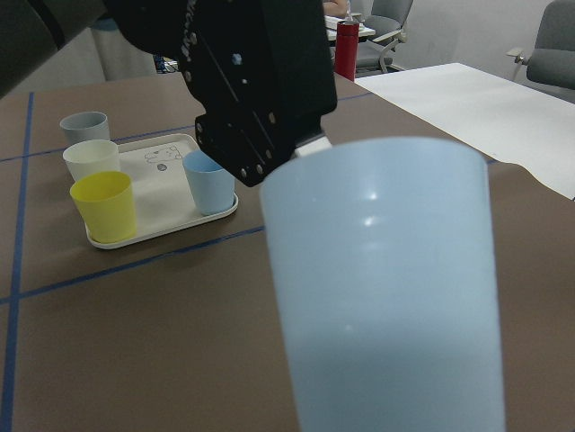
Q: Estimate how far from the lens the yellow cup is. Tell me briefly.
A: Roughly 53 centimetres.
Q: Can you estimate how long the yellow cup is? Tell me briefly.
A: About 10 centimetres.
